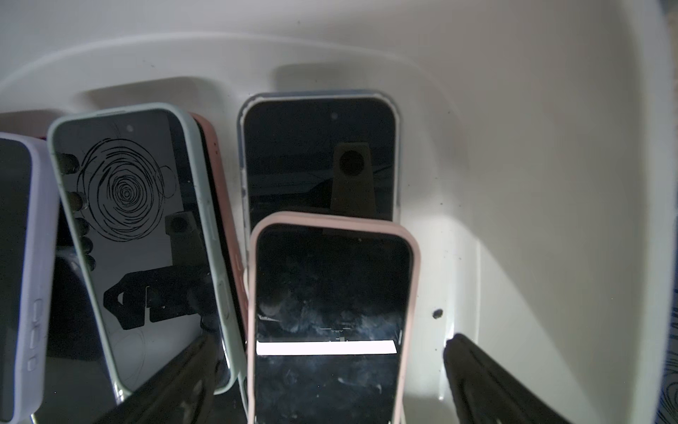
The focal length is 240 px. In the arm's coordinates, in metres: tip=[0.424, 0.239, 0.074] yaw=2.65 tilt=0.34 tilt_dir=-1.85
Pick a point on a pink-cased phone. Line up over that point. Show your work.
Pink-cased phone: pixel (330, 312)
Where the gripper would land: (336, 325)
Offset right in the image ≈ -0.002 m
Offset up in the image ≈ 0.006 m
Image right, in the arm's axes = (cos(yaw), sin(yaw)) = (cos(2.65), sin(2.65)) = (-0.882, 0.472)
Image up, in the arm's axes = (-sin(yaw), cos(yaw)) = (-0.472, -0.882)
Move = offset right × image right + offset up × image up = -0.002 × (-0.882, 0.472) + 0.006 × (-0.472, -0.882) = (-0.001, -0.006) m
Goal = tip + move = (0.424, 0.239) + (-0.001, -0.006) = (0.423, 0.233) m
Distance to move = √((-0.001)² + (-0.006)²) = 0.006 m
Already lined up (within 0.02 m)? 0.006 < 0.02, so yes
